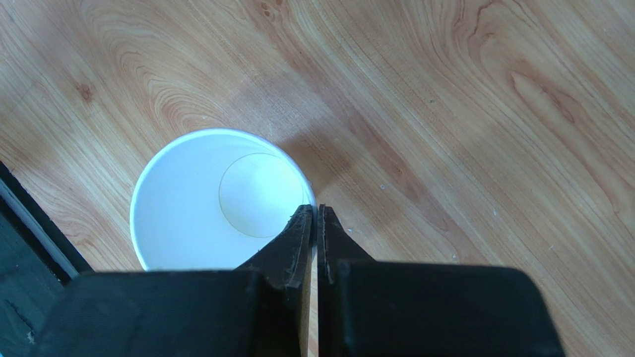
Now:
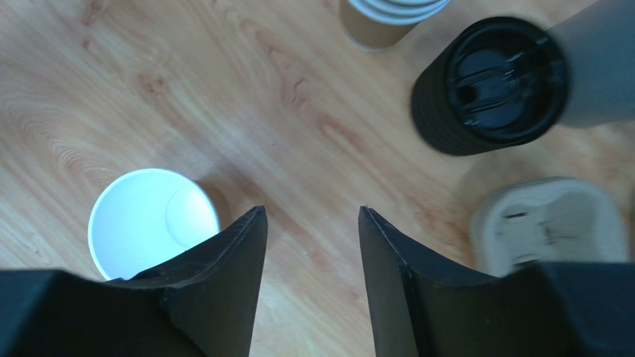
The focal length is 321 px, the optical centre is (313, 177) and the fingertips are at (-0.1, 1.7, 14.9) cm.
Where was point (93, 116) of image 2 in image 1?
[193, 47]
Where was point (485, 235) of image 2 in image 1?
out of view
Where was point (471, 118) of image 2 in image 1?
out of view
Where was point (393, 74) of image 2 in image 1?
out of view
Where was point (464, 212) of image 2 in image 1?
out of view
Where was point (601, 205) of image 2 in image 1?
out of view
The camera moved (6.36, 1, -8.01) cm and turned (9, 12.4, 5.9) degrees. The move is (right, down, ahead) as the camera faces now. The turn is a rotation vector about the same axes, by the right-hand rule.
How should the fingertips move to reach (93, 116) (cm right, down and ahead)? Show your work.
Same point in image 1: (193, 47)
Lens distortion: small
Without the rotation = (193, 47) rotated by (-9, -12.4, -5.9) degrees = (102, 109)
Disparity in x = 102 - 93 = 9 px, too small to triangulate
Estimated depth ~ 30.2 cm
Right of the camera ~ -21.0 cm
Down from the camera ~ -5.8 cm
Offset = (right, down, depth) - fingertips = (-21.0, -5.8, 30.2) - (-0.1, 1.7, 14.9) = (-20.9, -7.5, 15.3) cm
Between the fingers? no
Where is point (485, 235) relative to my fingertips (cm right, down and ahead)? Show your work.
Same point in image 1: out of view, so can't triangulate
Estimated depth ~ 24.7 cm
Right of the camera ~ 13.4 cm
Down from the camera ~ 4.5 cm
Offset = (right, down, depth) - fingertips = (13.4, 4.5, 24.7) - (-0.1, 1.7, 14.9) = (13.5, 2.8, 9.8) cm
Between the fingers? no
